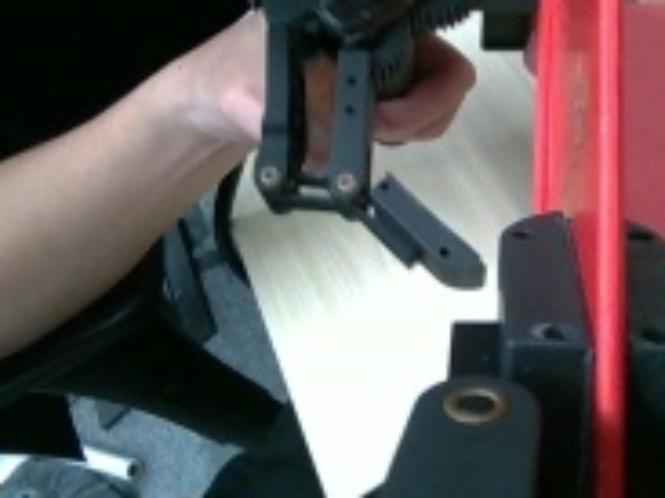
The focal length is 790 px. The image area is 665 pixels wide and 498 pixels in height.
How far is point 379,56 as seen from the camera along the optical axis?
0.243m

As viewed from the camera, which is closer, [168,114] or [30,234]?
[168,114]

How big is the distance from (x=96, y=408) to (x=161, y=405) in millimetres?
911

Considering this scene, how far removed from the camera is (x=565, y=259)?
0.310ft

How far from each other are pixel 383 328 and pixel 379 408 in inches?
1.51

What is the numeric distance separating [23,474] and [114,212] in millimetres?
1212

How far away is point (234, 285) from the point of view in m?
1.414

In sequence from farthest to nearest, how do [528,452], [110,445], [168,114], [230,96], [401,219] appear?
[110,445], [168,114], [230,96], [401,219], [528,452]

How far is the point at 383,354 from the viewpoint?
0.382 m

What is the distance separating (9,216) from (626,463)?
0.379 m

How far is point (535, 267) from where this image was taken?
0.093 m

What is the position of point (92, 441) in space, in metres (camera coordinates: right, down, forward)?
(-0.391, 0.324, 1.448)

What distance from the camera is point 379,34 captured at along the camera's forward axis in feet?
0.796

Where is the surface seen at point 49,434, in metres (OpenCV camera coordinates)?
(-0.397, 0.267, 1.253)

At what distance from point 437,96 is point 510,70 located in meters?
0.102

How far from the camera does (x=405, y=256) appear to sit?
0.220 metres

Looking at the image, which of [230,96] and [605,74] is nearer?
[605,74]

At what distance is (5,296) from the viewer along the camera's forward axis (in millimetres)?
429

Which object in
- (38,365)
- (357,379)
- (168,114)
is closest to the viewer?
(168,114)

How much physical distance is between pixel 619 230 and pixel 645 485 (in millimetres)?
26

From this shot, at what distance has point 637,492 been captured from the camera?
75 millimetres

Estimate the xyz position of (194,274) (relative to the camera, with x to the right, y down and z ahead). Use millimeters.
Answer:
(-227, 43, 1438)

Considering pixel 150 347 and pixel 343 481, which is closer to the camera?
pixel 343 481
